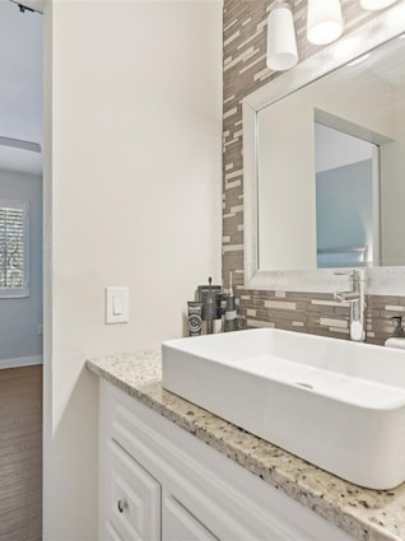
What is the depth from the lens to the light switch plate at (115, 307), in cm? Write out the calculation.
Opposite edges: (117, 286), (117, 324)
Real size across the line of sight: about 12.9 cm
Size in pixels = 324 - 286 = 38 px
Focal length: about 370 px
Distance = focal length * real size / size in pixels = 370 * 12.9 / 38 = 125.6 cm
